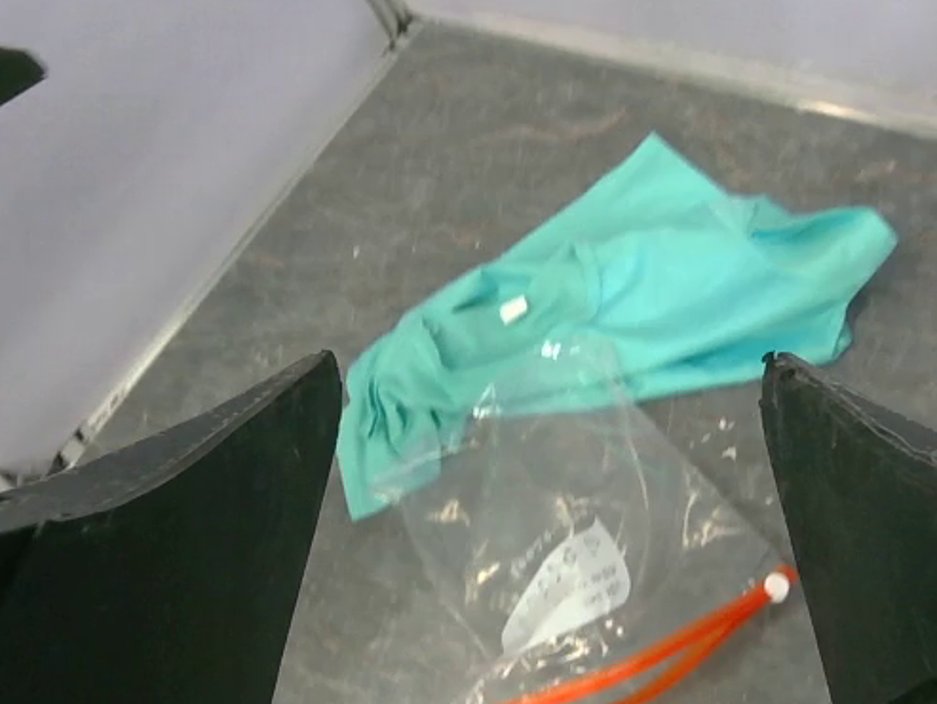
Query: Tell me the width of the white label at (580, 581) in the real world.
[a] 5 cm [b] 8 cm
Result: [a]
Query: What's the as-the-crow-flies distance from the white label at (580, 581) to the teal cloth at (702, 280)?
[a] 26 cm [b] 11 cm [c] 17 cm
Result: [a]
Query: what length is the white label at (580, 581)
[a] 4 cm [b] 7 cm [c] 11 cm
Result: [c]
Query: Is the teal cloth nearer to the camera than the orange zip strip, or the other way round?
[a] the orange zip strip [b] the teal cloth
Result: [a]
